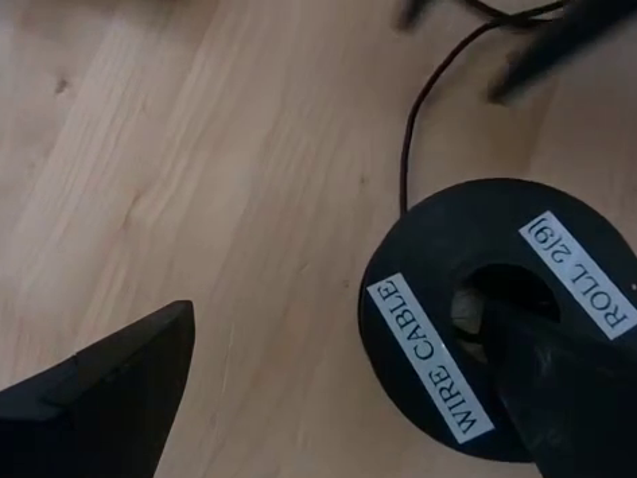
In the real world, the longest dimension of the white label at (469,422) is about 42 mm.
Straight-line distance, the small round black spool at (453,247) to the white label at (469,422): 41 mm.
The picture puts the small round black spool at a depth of 109 mm.
